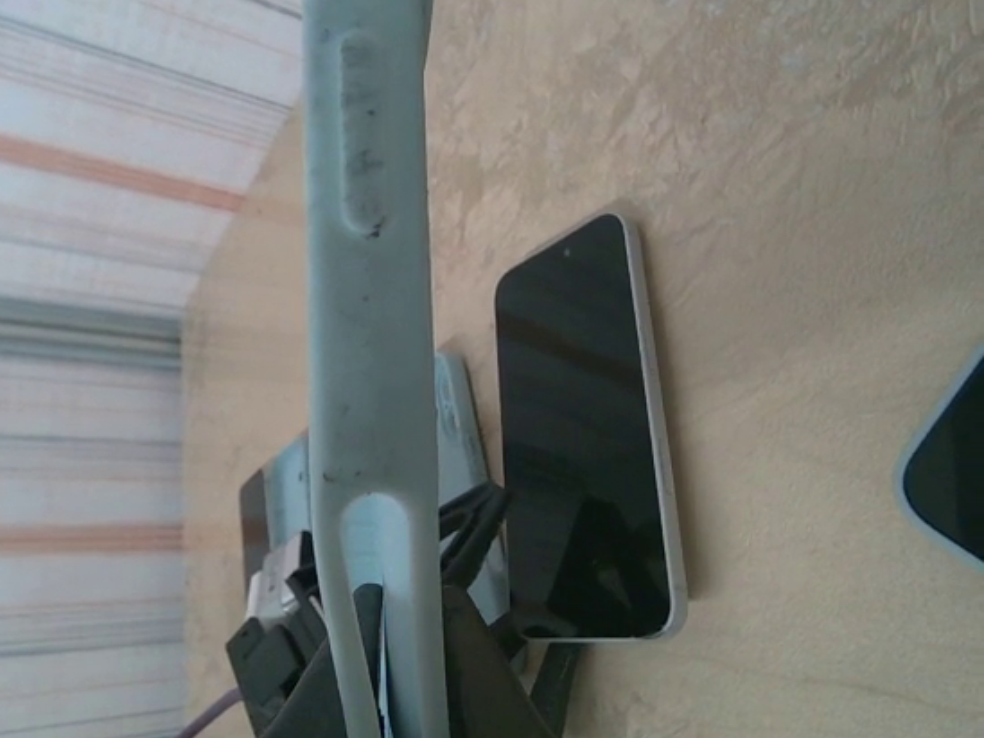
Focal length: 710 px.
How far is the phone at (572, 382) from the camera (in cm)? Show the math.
Actual size ≈ 14.7 cm
Edges: (555, 242), (604, 639)
Apparent size = sqrt((604 - 555)^2 + (639 - 242)^2) = 400 px
Distance = focal length * actual size / apparent size = 710 * 14.7 / 400 = 26.1 cm
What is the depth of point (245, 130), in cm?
61.8
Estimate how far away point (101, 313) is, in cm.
87.3
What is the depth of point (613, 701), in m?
0.24
